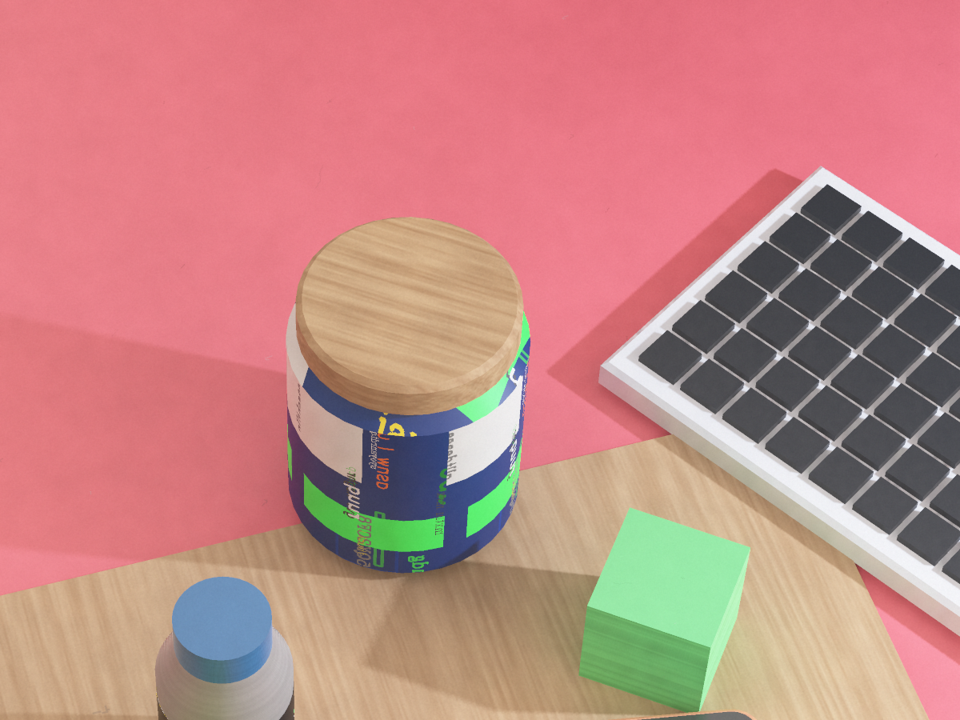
does point (582, 42) sit closer to the lens than the block at (663, 611) does Answer: no
Distance of the jar at (406, 394) from the lens? Use centimetres. Digits only. Answer: 96.4
Which is closer to the camera if you compare the bottle at (224, 657) and point (64, 322)? Answer: bottle at (224, 657)
Could you estimate how far point (367, 402) is from the camera? Use centimetres. Digits only. Answer: 97.0
Checking: how far is point (854, 443) from my camera right now? Use centimetres. Digits only. Answer: 106.7
please estimate depth for point (821, 578)
Use centimetres. Digits only. Answer: 104.9
Using depth, how far is the jar at (406, 394) from the block at (663, 611)? Use centimetres. Digits only. Answer: 11.1
Determine whether point (755, 708) is positioned at a distance of less than 200 cm from the camera. Answer: yes
